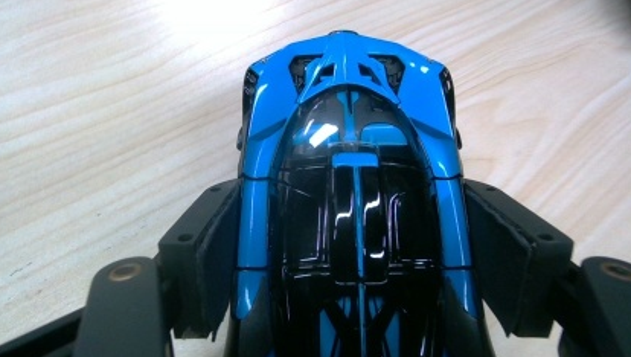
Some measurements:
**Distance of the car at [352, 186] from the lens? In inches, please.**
3.2 inches.

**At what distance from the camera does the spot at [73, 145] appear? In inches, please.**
5.4 inches.

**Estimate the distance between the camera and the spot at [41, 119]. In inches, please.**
5.5 inches.

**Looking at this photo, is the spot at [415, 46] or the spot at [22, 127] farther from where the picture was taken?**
The spot at [415, 46].

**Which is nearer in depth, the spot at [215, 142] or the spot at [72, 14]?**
The spot at [215, 142].

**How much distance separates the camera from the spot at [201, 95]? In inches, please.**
6.0 inches.

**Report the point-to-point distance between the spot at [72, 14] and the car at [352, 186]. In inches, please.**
6.9 inches.

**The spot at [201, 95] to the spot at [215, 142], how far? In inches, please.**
1.0 inches.

